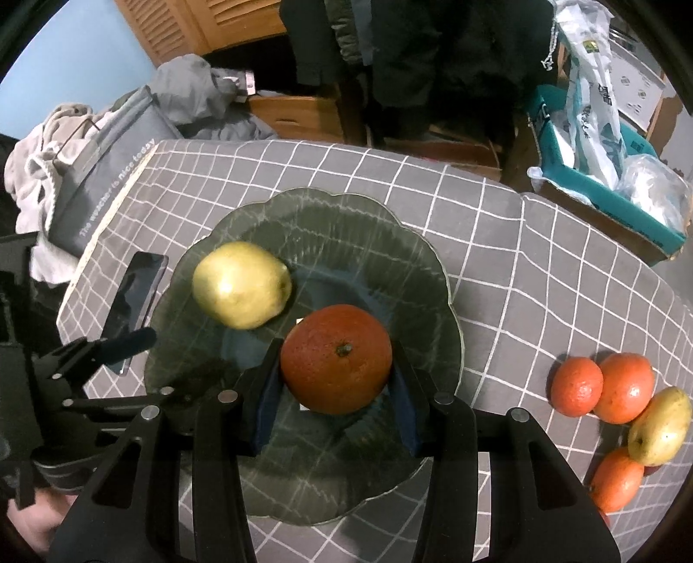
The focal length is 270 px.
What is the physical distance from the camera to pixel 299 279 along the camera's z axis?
0.228 m

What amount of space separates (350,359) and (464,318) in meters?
0.118

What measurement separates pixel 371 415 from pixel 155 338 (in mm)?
182

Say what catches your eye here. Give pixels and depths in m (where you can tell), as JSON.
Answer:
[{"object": "tablecloth", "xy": [542, 269], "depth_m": 0.169}, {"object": "round orange", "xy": [337, 360], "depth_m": 0.092}, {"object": "dark green scalloped glass plate", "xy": [416, 277]}, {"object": "yellow-green pear", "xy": [241, 284], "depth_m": 0.180}]

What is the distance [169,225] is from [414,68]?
0.427m

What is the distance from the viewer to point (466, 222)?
0.201 meters

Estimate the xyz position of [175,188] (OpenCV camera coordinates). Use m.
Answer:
(-0.232, -0.134, 0.323)

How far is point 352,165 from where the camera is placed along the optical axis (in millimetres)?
248

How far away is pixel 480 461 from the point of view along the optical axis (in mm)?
128

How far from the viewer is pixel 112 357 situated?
139mm

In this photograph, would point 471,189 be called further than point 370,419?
Yes

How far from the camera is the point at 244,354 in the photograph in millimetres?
215

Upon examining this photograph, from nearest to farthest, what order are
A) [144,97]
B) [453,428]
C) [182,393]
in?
[453,428]
[182,393]
[144,97]

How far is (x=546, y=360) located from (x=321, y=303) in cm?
18.7

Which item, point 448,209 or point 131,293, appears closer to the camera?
point 448,209

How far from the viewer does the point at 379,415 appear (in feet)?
0.540

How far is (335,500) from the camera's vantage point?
144 millimetres

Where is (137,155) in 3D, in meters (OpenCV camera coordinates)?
(-0.372, -0.235, 0.358)
